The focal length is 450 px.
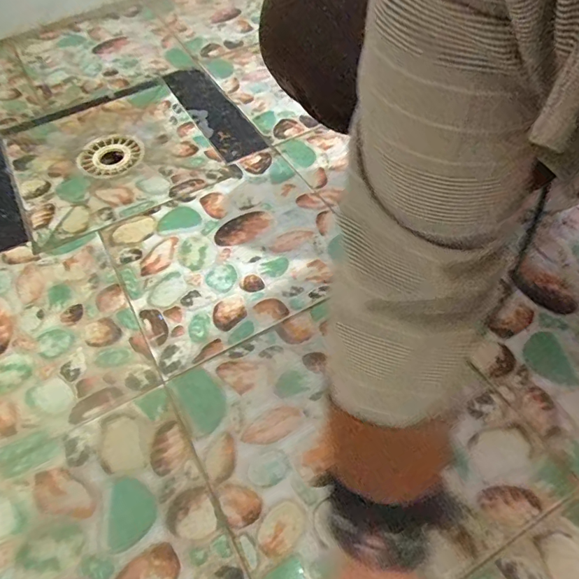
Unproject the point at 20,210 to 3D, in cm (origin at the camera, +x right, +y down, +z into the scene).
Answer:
(-39.4, -11.5, 65.3)

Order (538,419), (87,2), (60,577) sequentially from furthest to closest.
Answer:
(87,2) > (538,419) > (60,577)

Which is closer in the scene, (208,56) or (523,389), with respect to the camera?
(523,389)

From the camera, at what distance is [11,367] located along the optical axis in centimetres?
50.3

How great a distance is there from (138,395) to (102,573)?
16.4 centimetres

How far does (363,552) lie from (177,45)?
0.939 meters

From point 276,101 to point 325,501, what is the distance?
658 millimetres

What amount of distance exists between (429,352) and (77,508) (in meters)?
0.365

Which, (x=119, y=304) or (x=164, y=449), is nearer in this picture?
(x=164, y=449)

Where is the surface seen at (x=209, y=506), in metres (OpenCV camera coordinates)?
(-0.075, 0.203, 0.416)

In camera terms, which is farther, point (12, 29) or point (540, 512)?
point (12, 29)

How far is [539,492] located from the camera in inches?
16.14

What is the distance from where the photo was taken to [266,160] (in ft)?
2.308

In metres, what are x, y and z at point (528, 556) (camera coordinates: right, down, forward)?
(0.205, 0.229, 0.383)

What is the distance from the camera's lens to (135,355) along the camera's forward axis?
20.14 inches

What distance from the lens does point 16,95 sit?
2.663ft

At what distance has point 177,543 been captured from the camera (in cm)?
39.8

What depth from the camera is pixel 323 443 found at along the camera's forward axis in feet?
1.455

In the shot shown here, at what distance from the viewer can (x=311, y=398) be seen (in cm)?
47.2

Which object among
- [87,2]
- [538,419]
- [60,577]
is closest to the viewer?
[60,577]

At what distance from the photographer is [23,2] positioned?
83.6 centimetres

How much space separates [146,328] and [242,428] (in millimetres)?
173

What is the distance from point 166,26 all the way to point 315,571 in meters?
1.008
